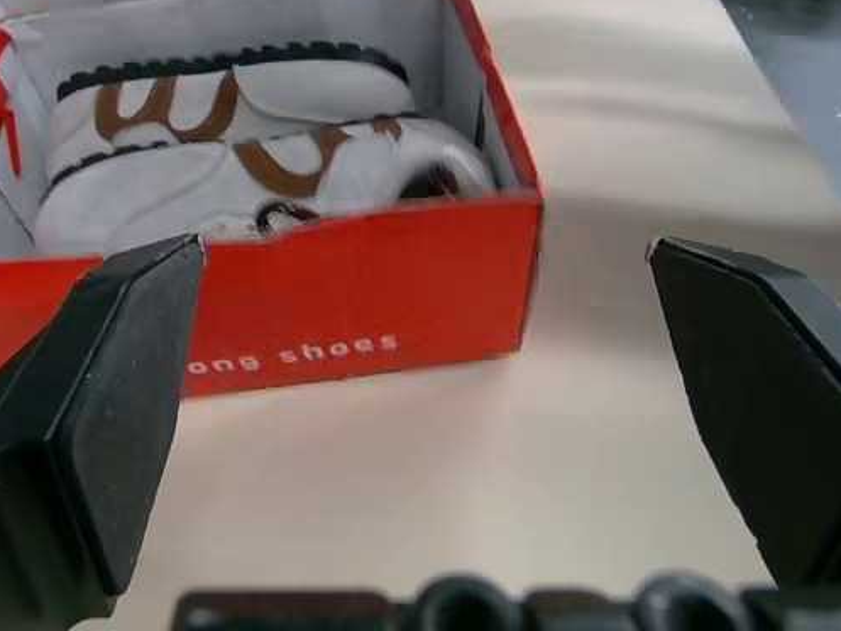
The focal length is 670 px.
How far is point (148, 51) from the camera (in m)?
0.301
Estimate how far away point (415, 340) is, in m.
0.230
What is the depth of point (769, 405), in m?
0.073
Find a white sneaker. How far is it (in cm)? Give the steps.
Position in the image: (251, 190)
Edges: (40, 214), (481, 156)
Span in the image = sqrt((481 - 40)**2 + (214 - 156)**2) = 445 px
Real span ~ 16.3 cm
Depth = focal length * real span / span in the image = 670 * 16.3 / 445 = 24.5 cm
